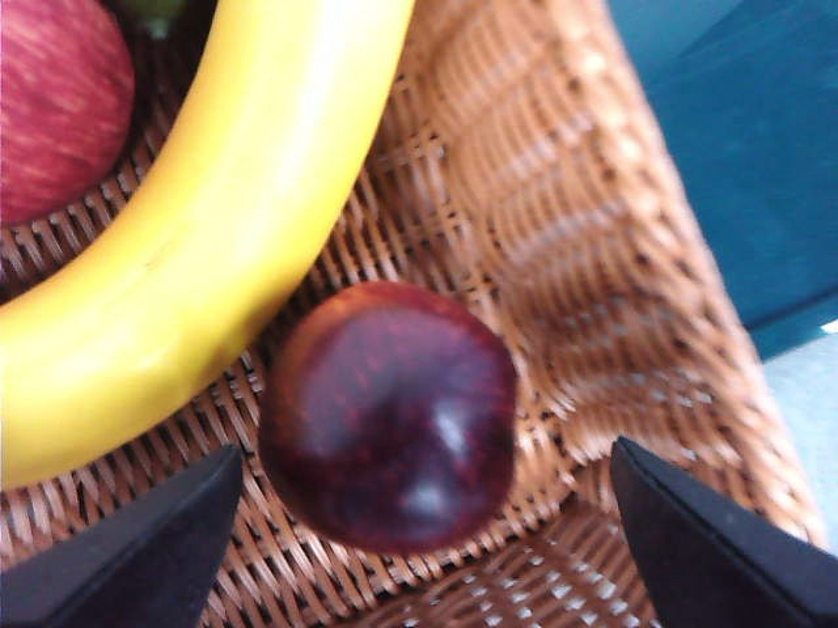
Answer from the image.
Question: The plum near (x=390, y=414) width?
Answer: 0.055 metres

